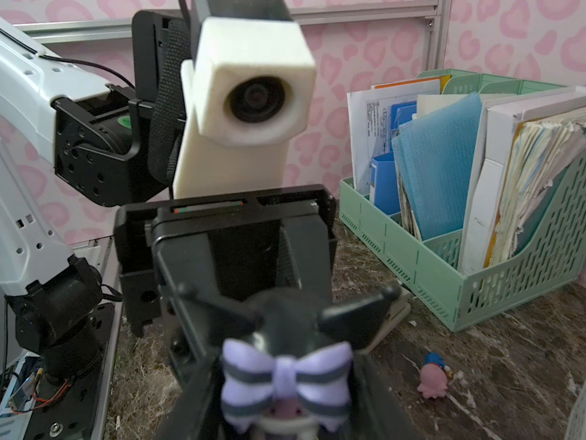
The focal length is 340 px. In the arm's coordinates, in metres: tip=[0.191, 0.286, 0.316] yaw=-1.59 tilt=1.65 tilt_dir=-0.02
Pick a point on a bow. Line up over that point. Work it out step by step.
Bow: at (287, 380)
Going straight down, the gripper lands: below the image
Error right in the image ≈ 0.001 m
Error up in the image ≈ -0.008 m, after correcting for the viewing angle (in raw pixels, the point is above the landing spot)
Image right, in the arm's axes = (cos(yaw), sin(yaw)) = (cos(-1.59), sin(-1.59)) = (-0.019, -1.000)
Image up, in the arm's axes = (-sin(yaw), cos(yaw)) = (1.000, -0.019)
Move = error right × image right + error up × image up = 0.001 × (-0.019, -1.000) + (-0.008) × (1.000, -0.019) = (-0.008, -0.001) m
Target = tip + move = (0.191, 0.286) + (-0.008, -0.001) = (0.183, 0.285) m
Length of the move = √((-0.008)² + (-0.001)²) = 0.008 m
Already lined up (within 0.02 m)? 0.008 < 0.02, so yes
